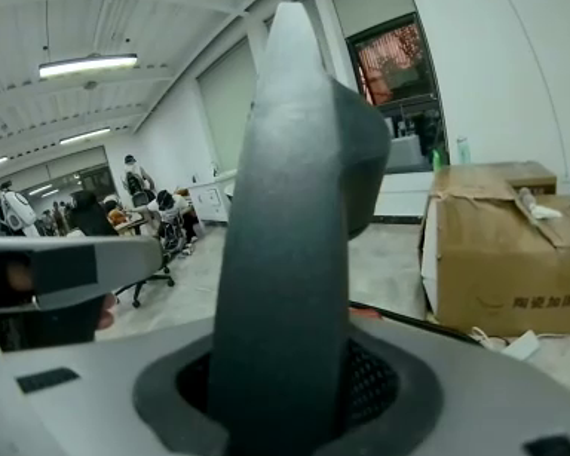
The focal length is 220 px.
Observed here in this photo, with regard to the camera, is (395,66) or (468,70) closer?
(468,70)

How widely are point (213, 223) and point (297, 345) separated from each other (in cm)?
385.3

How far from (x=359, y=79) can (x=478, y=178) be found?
165.2cm

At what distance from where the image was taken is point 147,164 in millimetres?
5238

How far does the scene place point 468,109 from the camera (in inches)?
48.54

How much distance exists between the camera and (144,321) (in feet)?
5.24

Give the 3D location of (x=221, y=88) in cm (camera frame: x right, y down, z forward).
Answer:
(-97.7, -206.4, 289.5)

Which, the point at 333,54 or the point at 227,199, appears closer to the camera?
the point at 333,54

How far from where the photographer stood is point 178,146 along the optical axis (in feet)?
13.13

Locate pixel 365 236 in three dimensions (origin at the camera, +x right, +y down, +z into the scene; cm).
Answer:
(74.2, 9.3, 199.0)

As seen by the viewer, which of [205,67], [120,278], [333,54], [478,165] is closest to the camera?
[120,278]

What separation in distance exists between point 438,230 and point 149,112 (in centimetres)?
558.4

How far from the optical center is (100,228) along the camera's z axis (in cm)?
181.2

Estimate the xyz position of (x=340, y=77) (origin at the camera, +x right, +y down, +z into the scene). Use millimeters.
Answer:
(520, -1400, 1769)

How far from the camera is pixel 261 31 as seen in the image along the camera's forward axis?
2.04 m

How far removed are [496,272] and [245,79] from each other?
3186 millimetres

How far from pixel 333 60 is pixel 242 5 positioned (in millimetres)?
1308

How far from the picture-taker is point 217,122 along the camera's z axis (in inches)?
128.32

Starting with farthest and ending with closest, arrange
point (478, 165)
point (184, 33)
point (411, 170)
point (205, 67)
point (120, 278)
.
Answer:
point (205, 67) > point (184, 33) > point (411, 170) > point (478, 165) > point (120, 278)

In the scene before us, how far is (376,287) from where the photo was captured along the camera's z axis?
4.472 ft

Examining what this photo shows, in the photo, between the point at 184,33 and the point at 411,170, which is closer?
the point at 411,170

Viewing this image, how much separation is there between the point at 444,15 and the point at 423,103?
30.37 inches

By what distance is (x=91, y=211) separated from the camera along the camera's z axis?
178.8 centimetres
